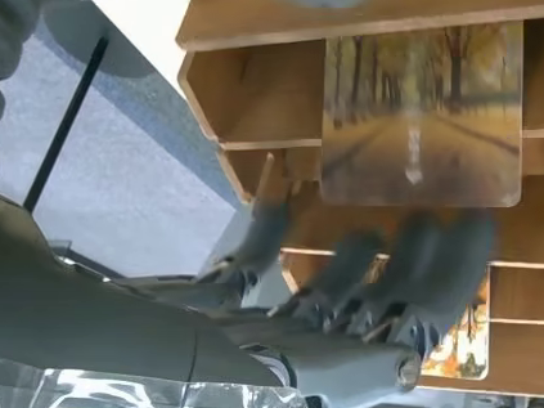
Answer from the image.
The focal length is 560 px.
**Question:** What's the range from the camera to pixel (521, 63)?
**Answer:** It's roughly 13.3 centimetres from the lens.

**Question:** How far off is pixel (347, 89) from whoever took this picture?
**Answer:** Depth: 15.2 centimetres.

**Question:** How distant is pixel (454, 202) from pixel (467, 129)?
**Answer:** ~1.9 centimetres

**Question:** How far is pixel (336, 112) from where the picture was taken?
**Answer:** I'd say 15.4 centimetres.

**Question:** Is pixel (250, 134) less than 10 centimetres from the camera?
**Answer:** no

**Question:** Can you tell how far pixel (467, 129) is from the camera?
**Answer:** Somewhere near 13.8 centimetres.

